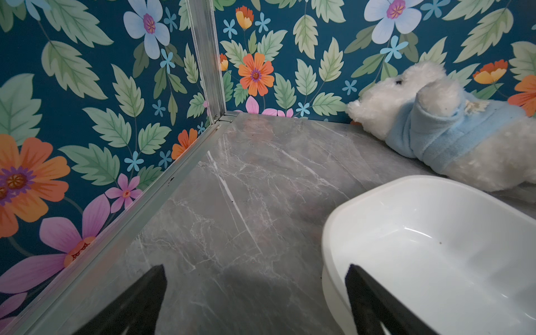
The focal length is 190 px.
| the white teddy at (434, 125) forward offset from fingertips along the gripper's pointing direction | 6.0 inches |
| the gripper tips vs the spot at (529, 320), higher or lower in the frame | higher |
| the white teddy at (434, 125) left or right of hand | right |
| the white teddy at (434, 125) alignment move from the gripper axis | right by 8.0 inches, up by 1.3 inches |
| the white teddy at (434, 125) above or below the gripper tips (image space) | above |
